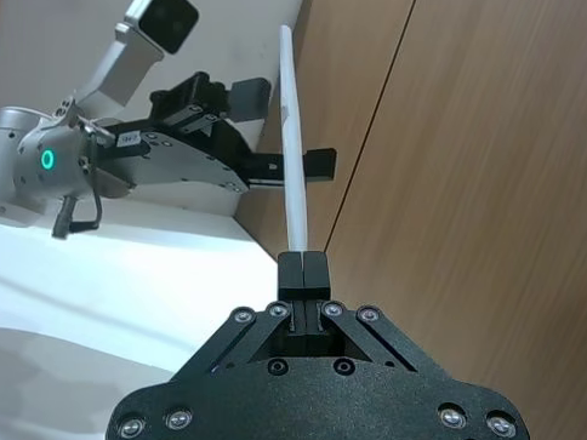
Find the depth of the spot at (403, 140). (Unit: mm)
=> 698 millimeters
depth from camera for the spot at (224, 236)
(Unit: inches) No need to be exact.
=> 41 inches
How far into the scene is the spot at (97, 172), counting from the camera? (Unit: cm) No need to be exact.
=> 32 centimeters
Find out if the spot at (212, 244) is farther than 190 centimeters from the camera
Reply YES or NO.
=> NO
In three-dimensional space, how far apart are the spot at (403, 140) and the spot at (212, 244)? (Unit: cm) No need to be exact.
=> 45 centimeters
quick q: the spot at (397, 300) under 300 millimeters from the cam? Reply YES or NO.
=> NO
